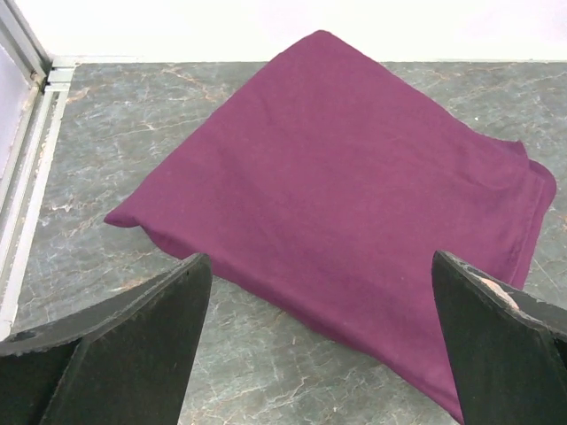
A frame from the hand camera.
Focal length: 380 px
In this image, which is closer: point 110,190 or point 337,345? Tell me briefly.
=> Point 337,345 is nearer.
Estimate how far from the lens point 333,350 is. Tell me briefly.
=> It's roughly 369 millimetres from the lens.
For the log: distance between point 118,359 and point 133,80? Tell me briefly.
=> Looks like 532 millimetres.
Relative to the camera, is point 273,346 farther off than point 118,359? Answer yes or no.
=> yes
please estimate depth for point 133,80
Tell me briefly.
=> 545 millimetres.
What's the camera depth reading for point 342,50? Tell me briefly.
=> The camera is 463 millimetres from point 342,50.
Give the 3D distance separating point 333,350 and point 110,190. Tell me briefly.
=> Close to 303 millimetres.
